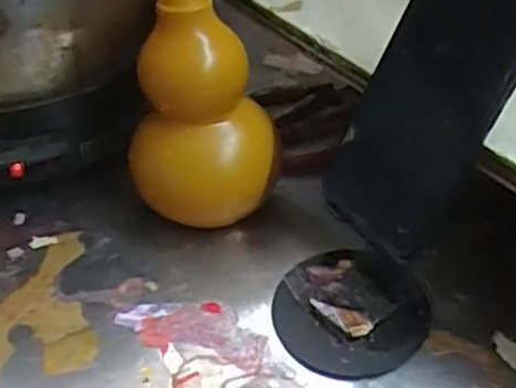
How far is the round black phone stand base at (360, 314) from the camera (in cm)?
44.3
